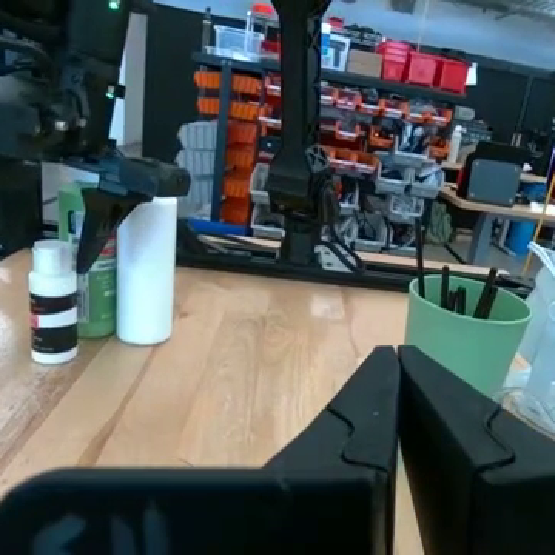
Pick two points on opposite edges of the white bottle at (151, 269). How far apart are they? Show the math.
Actual span ≈ 4.7 cm
Endpoints: (117, 268), (174, 270)
Span in pixels = √((174 − 117)² + (270 − 268)²) = 57 px
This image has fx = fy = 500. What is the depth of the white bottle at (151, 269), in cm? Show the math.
Distance from the camera = focal length × actual span ÷ span in pixels = 500 × 4.7 ÷ 57 = 41.2 cm
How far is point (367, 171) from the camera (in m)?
2.183
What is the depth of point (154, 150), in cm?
353.5
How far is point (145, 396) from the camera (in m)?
0.387
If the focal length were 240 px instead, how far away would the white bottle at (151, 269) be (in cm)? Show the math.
Distance from the camera = focal length × actual span ÷ span in pixels = 240 × 4.7 ÷ 57 = 19.8 cm
